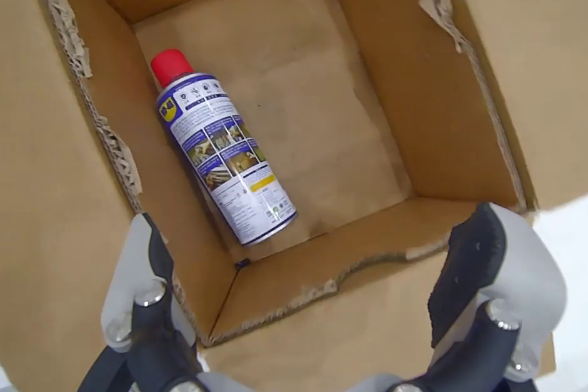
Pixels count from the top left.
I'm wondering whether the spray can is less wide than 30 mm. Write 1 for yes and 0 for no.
0
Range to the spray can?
252 mm
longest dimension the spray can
193 mm
